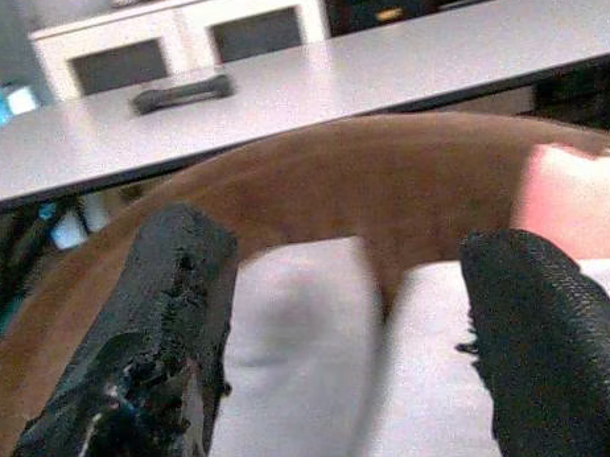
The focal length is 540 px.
**what is distance of the point at (528,78) to the camera**
797 mm

**Camera distance of the point at (322,107)?**
842 mm

**what depth is the point at (303,427) at**
372 mm

**Tell me how far into the scene the point at (567,367) sits, measured from the camera.**
64 mm

**Measure the point at (528,78) to the point at (567,367), straight line.**
832 mm

**What's the camera depth reading for the point at (590,381)?**
61 mm

